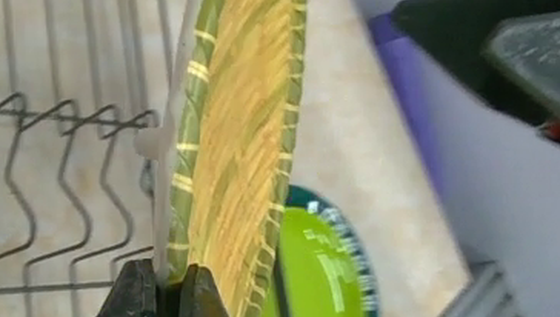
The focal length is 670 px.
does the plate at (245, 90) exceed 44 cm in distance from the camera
no

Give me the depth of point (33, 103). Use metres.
Point (33, 103) is at a depth of 0.430 m.

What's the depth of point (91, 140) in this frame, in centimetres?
Point (91, 140) has a depth from the camera of 45.8 cm.

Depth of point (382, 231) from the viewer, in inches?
Relative to the camera, point (382, 231) sits at a depth of 27.3 in.

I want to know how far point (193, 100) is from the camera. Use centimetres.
In this image, the depth of point (193, 100) is roughly 12.8 cm.

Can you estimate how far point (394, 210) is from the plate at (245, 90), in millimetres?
A straight line from the plate at (245, 90) to point (394, 210) would be 540 mm long.

